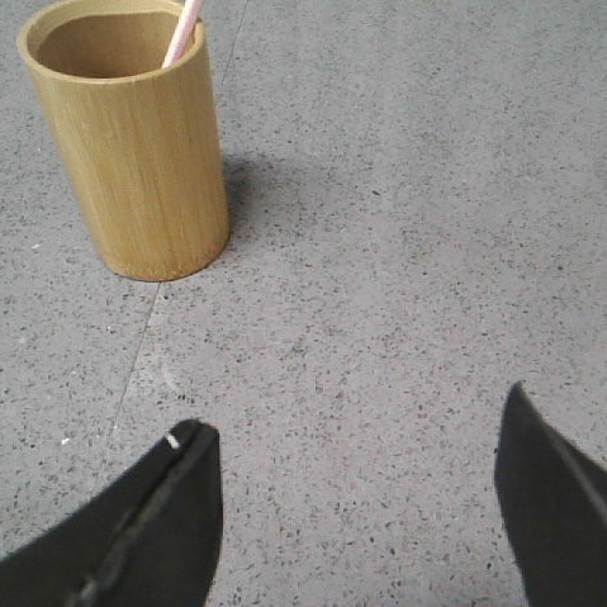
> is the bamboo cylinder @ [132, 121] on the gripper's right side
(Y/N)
N
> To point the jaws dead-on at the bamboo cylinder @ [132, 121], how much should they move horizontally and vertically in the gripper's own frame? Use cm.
left 9.8, up 4.3
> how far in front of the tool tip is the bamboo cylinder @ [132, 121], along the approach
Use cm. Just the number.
18.7
